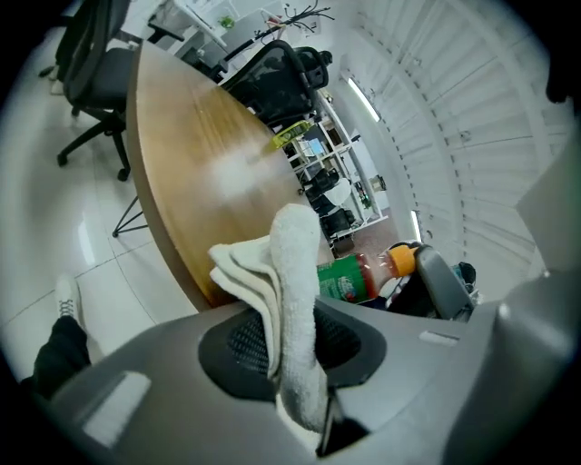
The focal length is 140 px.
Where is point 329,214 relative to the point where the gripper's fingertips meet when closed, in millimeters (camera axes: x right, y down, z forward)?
(940, -417, 3136)

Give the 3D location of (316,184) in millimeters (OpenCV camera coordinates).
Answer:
(477, -814, 2391)

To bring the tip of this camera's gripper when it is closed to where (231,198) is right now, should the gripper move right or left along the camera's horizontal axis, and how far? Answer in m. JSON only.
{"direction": "left", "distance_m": 0.081}

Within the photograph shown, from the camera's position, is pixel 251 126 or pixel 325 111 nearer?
pixel 251 126

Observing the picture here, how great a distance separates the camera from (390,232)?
16.386ft

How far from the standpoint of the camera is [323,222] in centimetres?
316.5

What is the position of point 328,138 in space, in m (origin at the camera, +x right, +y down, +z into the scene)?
(0.884, -2.115, 2.778)

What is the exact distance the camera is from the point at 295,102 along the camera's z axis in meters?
0.68

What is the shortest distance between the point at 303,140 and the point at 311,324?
10.084ft

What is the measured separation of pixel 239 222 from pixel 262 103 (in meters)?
0.91

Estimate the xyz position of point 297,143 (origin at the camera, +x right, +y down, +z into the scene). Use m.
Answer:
(0.132, -1.555, 2.219)

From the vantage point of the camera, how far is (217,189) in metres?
0.14

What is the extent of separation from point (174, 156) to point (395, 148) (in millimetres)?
4083

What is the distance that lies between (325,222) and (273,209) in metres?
3.03

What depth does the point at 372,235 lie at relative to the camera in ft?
17.37

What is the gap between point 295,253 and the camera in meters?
0.08

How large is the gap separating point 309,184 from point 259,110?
1.89 metres

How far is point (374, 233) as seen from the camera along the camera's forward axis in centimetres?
527.7

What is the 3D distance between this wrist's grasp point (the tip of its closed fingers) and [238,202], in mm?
133

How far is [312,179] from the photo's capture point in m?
2.48

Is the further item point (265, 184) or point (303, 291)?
point (265, 184)

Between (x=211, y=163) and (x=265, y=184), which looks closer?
(x=211, y=163)

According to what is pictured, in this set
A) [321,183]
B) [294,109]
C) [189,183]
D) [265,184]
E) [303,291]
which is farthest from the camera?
[321,183]

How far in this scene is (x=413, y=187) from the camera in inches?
104.70

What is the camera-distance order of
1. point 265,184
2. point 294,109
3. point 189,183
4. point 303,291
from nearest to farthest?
point 303,291
point 189,183
point 265,184
point 294,109

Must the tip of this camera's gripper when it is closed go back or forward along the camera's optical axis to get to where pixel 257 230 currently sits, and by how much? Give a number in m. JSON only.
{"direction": "forward", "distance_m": 0.081}

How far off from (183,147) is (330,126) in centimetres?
411.8
